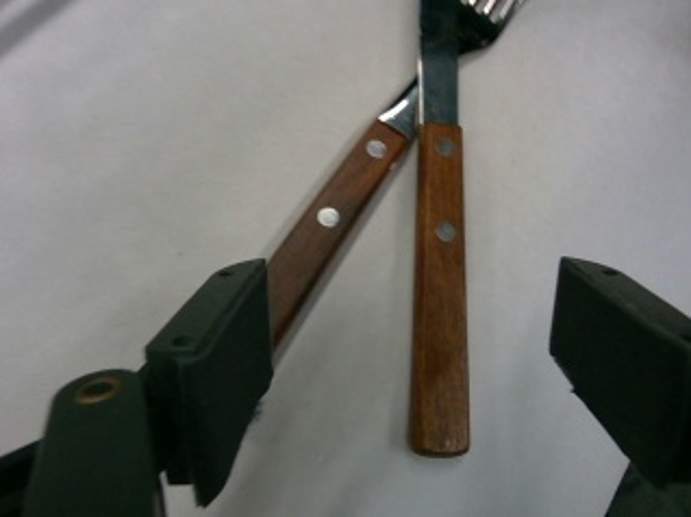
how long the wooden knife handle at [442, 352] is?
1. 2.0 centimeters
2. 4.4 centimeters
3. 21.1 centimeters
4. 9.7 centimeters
4. 9.7 centimeters
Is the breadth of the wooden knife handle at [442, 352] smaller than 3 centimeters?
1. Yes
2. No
1. Yes
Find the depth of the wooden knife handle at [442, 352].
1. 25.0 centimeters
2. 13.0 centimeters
2. 13.0 centimeters
